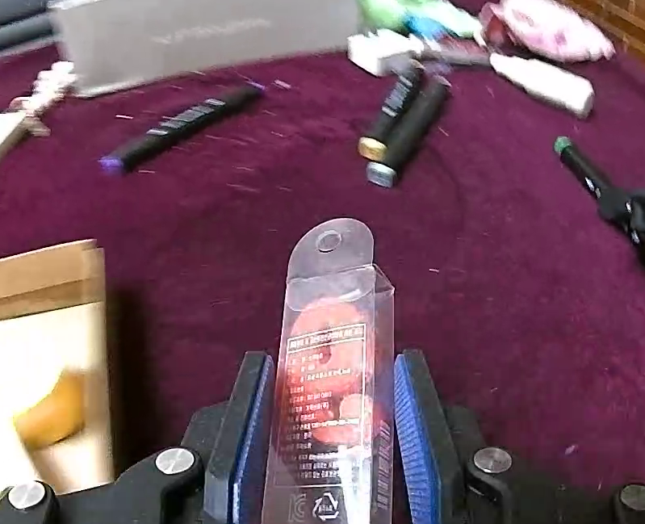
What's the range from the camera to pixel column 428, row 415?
90 millimetres
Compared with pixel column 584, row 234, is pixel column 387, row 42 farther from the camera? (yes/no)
yes
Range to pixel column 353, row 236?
144 millimetres
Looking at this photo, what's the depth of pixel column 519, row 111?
374 millimetres
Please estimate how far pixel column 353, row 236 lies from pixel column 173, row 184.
207 millimetres
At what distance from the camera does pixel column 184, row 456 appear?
78 millimetres
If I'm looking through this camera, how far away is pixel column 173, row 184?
315 millimetres
